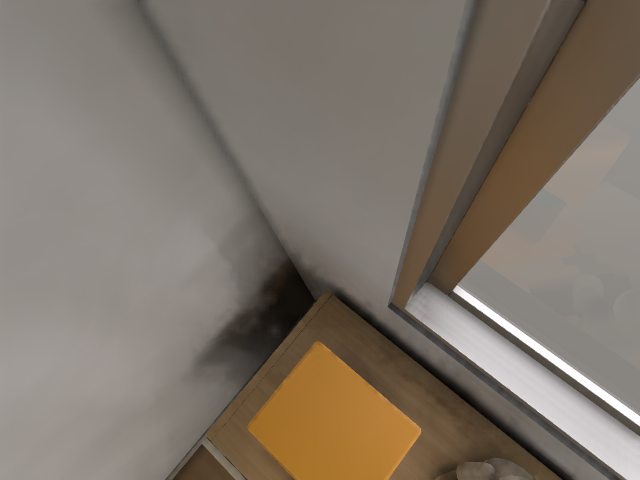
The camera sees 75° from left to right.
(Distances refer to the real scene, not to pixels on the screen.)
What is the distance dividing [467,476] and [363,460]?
0.973 feet

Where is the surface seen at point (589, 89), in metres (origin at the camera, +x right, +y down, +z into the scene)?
(0.143, -0.080, 0.221)

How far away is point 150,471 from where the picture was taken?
1.270 m

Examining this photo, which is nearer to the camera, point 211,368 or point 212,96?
point 212,96

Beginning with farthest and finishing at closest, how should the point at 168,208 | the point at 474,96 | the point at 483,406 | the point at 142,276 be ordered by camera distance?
the point at 483,406 > the point at 142,276 > the point at 168,208 > the point at 474,96

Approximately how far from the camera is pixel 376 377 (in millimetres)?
886

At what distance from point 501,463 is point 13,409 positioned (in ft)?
2.524

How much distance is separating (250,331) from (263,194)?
65.3 centimetres

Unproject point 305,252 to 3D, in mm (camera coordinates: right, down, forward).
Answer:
(-29, 25, 845)

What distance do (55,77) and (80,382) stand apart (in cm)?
50.7

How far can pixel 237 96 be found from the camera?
0.386m

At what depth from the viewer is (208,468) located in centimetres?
152.1

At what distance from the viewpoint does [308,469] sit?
1.776ft

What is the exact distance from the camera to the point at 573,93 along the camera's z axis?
229 millimetres

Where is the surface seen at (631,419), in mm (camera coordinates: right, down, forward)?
(416, 240, 556)

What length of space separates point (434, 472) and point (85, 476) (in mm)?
744

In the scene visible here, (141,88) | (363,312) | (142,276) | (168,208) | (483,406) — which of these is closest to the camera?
(141,88)

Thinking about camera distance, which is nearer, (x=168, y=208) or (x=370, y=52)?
(x=370, y=52)

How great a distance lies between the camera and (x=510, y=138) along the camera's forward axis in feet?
0.953

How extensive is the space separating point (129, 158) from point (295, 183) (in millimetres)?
188

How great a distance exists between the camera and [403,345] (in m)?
0.941

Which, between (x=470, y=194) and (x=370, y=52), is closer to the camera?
(x=370, y=52)

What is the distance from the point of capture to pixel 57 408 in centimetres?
65.8
